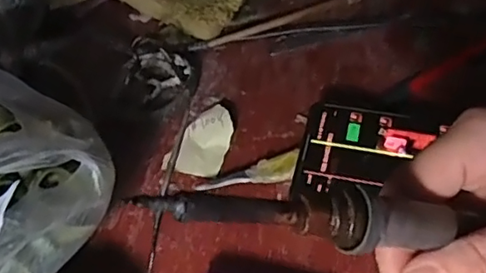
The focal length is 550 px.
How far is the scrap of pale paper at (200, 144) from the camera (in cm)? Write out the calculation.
Edges: (217, 103), (196, 176)
Physical span ~ 5.1 cm
Apparent span = sqrt((217 - 196)**2 + (176 - 103)**2) = 76 px
Depth = focal length * physical span / apparent span = 550 * 5.1 / 76 = 36.9 cm
